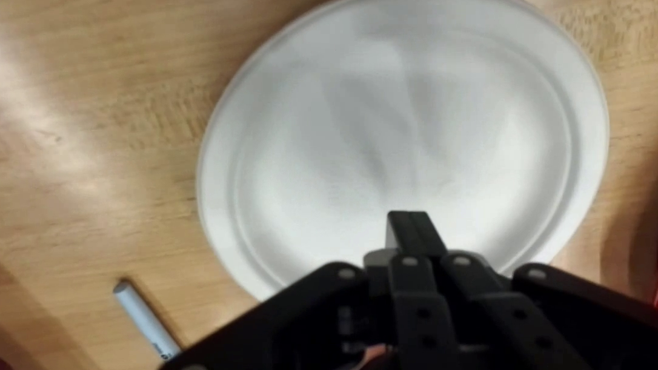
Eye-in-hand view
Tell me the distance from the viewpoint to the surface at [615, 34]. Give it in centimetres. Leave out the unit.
15.8
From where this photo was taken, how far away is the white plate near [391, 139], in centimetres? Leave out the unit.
17.2
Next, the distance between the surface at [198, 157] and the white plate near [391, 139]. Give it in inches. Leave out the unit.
3.0
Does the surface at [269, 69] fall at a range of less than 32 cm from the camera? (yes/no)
Yes
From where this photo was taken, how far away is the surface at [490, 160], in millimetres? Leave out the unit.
180
